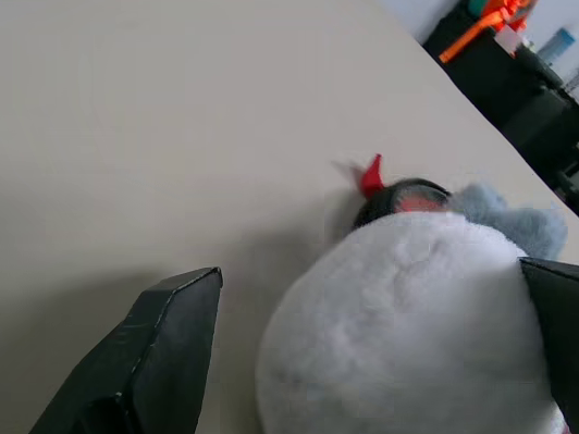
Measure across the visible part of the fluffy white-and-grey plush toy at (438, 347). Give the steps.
True size ≈ 6.0 cm
Edges: (258, 363), (541, 339)
Apparent size = √((541 − 258)² + (363 − 339)²) = 284 px
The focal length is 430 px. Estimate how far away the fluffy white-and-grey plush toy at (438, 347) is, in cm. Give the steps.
Distance from the camera = focal length × true size ÷ apparent size = 430 × 6.0 ÷ 284 = 9.1 cm
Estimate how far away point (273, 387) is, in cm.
8.6
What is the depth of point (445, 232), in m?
0.096
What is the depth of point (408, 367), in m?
0.085
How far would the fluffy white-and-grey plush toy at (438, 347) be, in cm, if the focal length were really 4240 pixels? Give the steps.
Distance from the camera = focal length × true size ÷ apparent size = 4240 × 6.0 ÷ 284 = 89.6 cm
